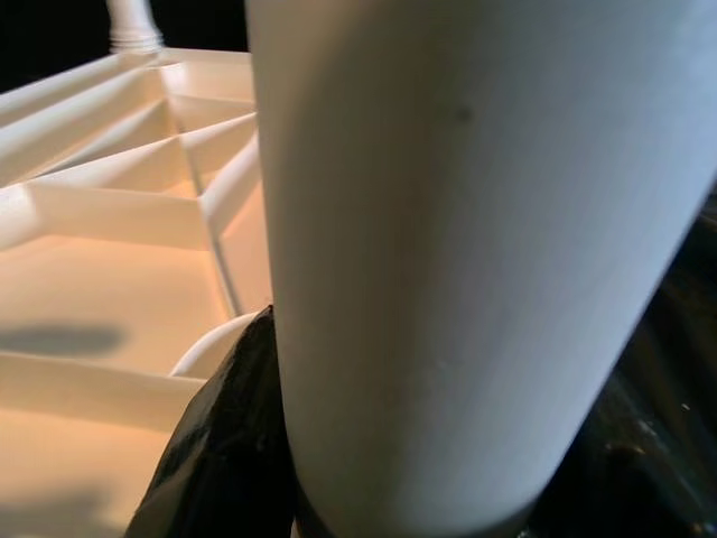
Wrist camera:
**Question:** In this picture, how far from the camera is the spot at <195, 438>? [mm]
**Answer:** 58

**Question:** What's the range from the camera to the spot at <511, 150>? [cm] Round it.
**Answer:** 4

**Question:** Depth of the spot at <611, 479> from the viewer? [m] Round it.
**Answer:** 0.05

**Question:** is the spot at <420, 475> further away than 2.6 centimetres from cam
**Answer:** Yes.

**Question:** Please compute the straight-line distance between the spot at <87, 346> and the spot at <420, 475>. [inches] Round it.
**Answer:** 7

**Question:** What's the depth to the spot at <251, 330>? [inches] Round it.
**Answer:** 3

